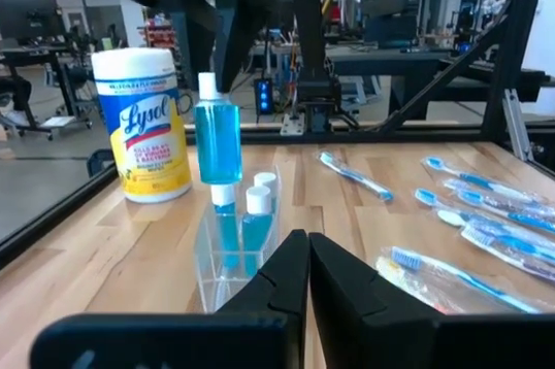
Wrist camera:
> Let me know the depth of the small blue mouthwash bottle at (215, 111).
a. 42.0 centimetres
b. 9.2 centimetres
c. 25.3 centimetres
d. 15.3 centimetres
c.
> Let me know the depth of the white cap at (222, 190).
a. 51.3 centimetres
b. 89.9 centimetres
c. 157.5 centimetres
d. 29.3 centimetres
d.
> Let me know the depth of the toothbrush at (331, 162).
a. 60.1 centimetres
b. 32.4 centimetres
a.
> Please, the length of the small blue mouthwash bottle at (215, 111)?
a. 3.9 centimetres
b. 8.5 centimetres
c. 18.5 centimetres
b.
